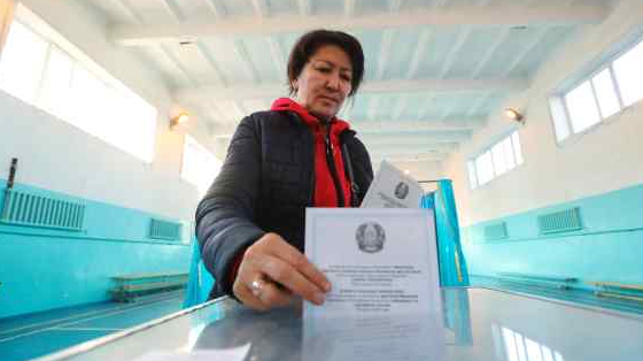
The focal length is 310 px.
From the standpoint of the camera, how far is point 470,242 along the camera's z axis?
6996mm

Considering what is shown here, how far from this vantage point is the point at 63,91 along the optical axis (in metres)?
3.11

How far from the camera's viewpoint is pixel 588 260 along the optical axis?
360 centimetres

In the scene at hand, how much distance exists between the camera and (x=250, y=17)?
3.32 meters

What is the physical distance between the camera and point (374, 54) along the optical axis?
13.2 ft

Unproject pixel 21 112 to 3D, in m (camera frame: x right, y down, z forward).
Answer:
(-2.52, -0.57, 2.60)

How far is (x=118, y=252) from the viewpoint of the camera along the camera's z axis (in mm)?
3581

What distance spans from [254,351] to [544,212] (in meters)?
5.28

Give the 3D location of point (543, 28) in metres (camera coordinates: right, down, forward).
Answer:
(2.63, -1.80, 3.66)

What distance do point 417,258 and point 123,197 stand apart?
414cm

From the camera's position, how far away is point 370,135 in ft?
21.9

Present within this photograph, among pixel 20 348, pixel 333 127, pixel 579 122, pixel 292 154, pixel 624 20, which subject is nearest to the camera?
pixel 292 154

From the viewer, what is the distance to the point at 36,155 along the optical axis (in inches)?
107

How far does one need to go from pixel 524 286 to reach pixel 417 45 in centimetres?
376

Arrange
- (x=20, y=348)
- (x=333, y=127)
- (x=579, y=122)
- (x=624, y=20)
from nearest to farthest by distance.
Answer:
(x=333, y=127) → (x=20, y=348) → (x=624, y=20) → (x=579, y=122)

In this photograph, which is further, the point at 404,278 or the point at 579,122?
the point at 579,122

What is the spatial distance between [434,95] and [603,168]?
241 centimetres

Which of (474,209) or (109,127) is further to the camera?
(474,209)

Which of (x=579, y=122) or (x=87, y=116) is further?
(x=579, y=122)

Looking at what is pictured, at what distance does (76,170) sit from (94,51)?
1.29 metres

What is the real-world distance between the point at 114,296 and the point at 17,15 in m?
2.82

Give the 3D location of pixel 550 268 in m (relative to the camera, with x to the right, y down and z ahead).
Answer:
(3.14, 1.20, 4.24)

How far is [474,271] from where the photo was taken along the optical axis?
263 inches
